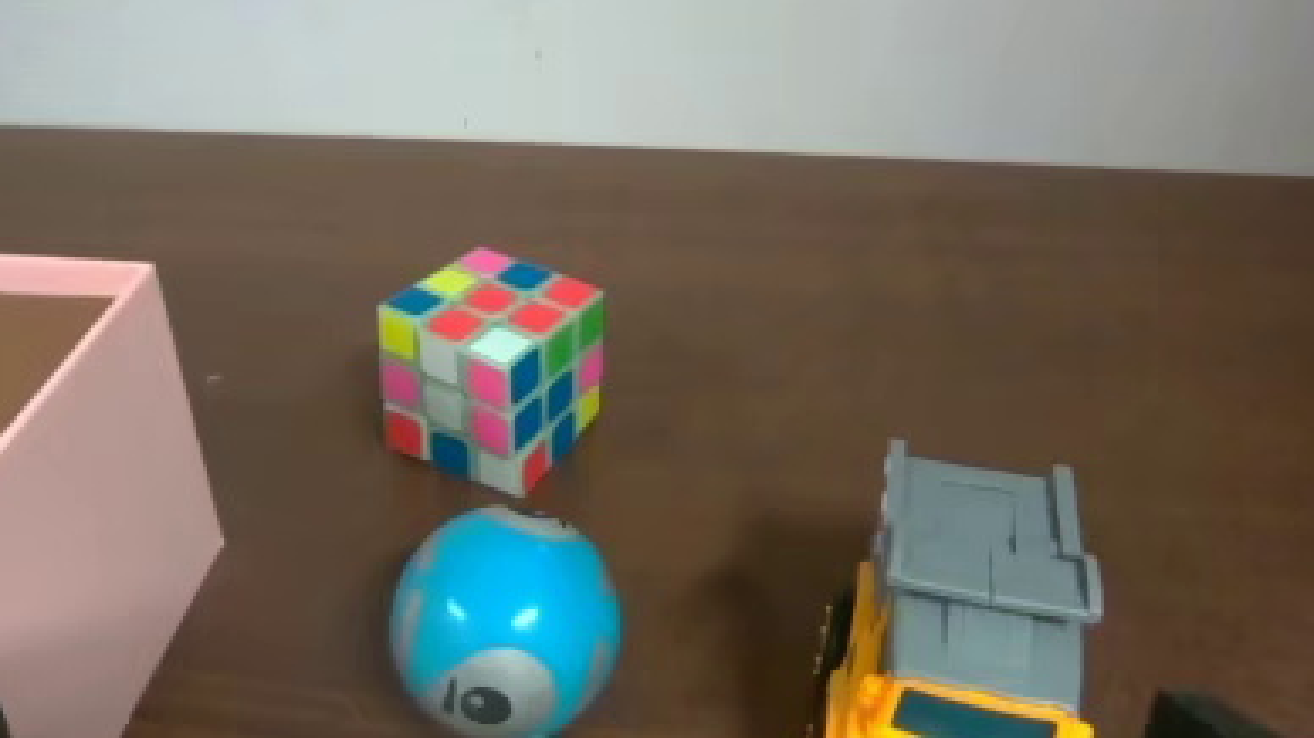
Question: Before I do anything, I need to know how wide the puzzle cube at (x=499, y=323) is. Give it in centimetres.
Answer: 8.1 centimetres.

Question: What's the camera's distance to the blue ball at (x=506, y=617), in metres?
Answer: 0.259 metres.

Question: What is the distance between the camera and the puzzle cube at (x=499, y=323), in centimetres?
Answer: 35.6 centimetres.

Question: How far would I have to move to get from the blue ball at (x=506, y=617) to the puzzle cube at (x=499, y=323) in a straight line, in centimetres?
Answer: 12.1 centimetres.

